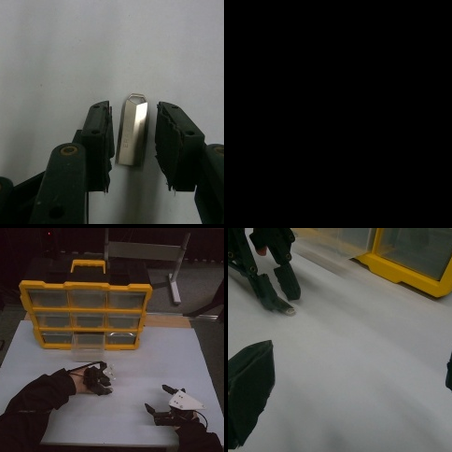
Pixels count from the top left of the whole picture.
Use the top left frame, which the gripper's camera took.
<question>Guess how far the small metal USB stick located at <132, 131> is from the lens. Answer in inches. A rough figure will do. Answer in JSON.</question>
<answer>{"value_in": 4}</answer>
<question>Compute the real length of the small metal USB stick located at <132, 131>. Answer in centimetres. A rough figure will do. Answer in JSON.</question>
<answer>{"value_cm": 4}</answer>
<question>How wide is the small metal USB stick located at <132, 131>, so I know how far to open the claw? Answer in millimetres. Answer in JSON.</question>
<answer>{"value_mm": 14}</answer>
